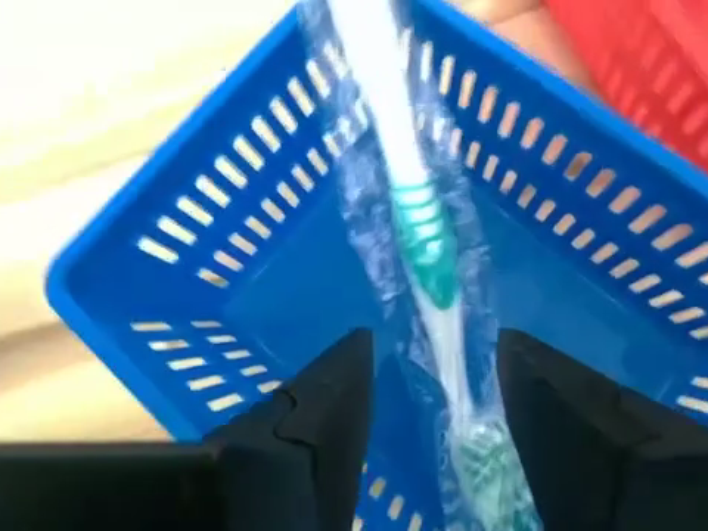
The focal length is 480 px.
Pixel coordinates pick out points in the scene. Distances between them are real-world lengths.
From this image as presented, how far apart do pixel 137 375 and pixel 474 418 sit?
0.240 feet

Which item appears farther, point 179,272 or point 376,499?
point 179,272

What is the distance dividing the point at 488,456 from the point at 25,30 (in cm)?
22.1

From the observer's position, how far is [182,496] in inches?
1.43

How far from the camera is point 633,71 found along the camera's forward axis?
0.122 meters

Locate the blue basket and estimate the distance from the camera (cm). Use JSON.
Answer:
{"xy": [199, 295], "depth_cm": 14.9}

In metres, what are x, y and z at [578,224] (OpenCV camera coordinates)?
(0.063, -0.011, 0.128)

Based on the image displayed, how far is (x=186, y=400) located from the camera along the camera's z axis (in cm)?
10.3

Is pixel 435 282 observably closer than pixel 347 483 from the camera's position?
No

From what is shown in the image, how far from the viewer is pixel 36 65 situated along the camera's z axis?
0.624 ft

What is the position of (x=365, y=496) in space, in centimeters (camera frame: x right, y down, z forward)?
(0.3, 5.7, 11.6)

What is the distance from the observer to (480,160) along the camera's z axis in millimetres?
139

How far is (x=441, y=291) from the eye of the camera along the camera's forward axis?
0.344 ft

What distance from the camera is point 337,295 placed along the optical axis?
0.503 ft

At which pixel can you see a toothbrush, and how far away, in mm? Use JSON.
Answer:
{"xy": [412, 252], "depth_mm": 103}

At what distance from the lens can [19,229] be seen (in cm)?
18.0

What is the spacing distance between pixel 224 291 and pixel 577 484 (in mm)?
118

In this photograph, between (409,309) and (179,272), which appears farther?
(179,272)

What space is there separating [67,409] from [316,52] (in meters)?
0.142
